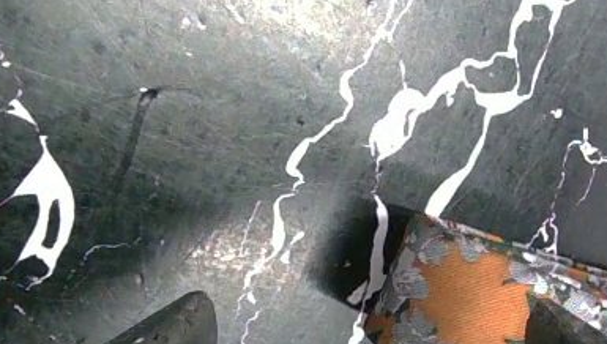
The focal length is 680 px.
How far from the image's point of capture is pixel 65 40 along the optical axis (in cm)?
14.8

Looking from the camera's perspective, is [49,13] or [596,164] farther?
[596,164]

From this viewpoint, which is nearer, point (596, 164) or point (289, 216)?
point (289, 216)

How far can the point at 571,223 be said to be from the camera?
0.221 m

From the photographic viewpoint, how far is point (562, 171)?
0.696 feet

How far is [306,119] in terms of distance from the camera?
173mm

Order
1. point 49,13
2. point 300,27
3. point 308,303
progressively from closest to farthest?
1. point 49,13
2. point 300,27
3. point 308,303

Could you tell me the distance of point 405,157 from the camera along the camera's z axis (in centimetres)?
18.8

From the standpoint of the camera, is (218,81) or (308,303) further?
(308,303)

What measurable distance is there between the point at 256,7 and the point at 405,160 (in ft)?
0.191

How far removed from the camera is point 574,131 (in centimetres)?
21.0

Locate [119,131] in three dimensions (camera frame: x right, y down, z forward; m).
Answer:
(-0.040, -0.008, 0.156)

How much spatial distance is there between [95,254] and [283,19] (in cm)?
6.9

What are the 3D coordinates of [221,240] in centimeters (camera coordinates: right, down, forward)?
(-2.0, 1.7, 17.2)

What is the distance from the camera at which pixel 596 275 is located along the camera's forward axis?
0.196m

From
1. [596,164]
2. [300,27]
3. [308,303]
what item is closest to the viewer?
[300,27]

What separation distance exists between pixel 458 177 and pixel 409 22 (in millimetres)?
48

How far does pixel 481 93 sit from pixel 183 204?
0.088 m

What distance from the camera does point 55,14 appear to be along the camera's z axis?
5.74 inches

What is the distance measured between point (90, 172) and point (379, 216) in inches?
3.00

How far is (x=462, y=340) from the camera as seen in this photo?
0.183 metres

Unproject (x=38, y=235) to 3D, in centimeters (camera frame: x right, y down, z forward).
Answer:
(-5.7, 1.4, 15.5)

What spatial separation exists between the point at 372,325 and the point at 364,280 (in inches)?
0.52
